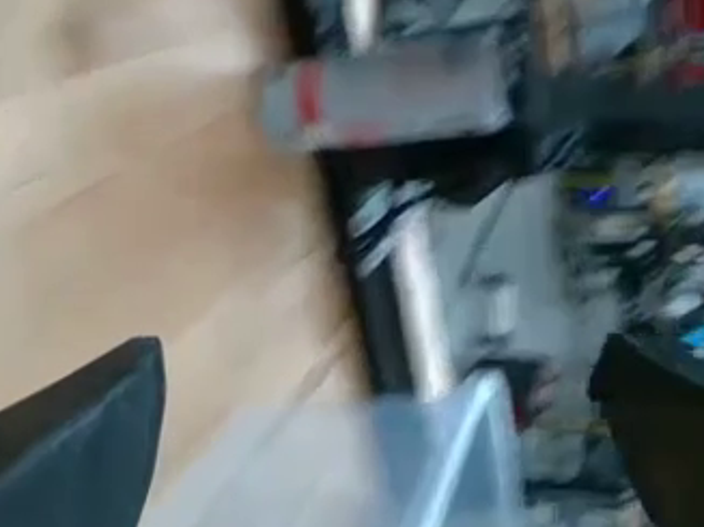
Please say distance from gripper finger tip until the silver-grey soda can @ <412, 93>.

31.6cm

